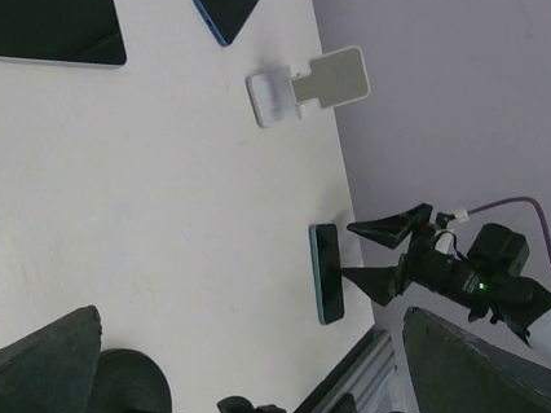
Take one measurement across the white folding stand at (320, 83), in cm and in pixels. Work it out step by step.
Real span ≈ 14.3 cm
Edges: (253, 102), (365, 71)
Span in the image = √((365 - 253)² + (102 - 71)²) = 116 px
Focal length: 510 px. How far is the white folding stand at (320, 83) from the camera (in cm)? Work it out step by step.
Depth = focal length × real span / span in the image = 510 × 14.3 / 116 = 62.9 cm
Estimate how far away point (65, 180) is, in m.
0.400
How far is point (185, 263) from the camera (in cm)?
51.0
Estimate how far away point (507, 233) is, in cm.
69.6
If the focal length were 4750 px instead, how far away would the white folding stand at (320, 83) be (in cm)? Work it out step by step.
Depth = focal length × real span / span in the image = 4750 × 14.3 / 116 = 585.6 cm
